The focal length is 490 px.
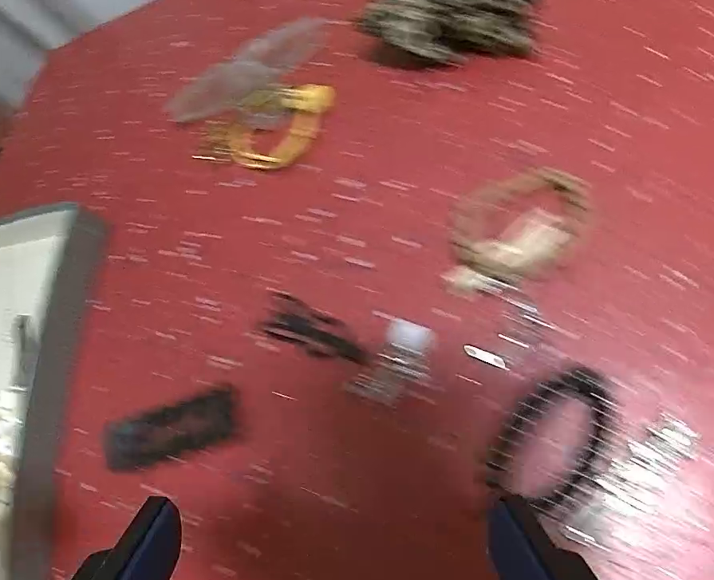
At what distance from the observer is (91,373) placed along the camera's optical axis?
0.803 ft

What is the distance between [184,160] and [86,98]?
18.1 centimetres

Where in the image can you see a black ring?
[554, 439]

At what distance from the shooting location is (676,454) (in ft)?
0.481

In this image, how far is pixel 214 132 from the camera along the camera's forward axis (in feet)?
0.894

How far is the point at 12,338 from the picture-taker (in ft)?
0.915

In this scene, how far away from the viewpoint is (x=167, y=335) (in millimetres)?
234

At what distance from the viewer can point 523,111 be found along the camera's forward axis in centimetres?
21.7

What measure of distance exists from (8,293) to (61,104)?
0.643 feet

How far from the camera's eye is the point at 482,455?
0.170m

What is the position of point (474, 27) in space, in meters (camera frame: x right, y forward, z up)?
(0.058, 0.216, 0.133)

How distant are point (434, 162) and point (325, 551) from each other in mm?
174

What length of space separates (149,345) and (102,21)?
1.475 feet

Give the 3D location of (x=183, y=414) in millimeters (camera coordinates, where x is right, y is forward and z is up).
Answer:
(-79, 210, -55)

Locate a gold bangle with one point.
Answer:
(282, 128)

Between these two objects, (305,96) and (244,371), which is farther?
(305,96)

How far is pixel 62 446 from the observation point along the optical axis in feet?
0.772

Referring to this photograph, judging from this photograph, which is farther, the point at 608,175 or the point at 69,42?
the point at 69,42

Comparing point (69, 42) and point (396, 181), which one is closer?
point (396, 181)
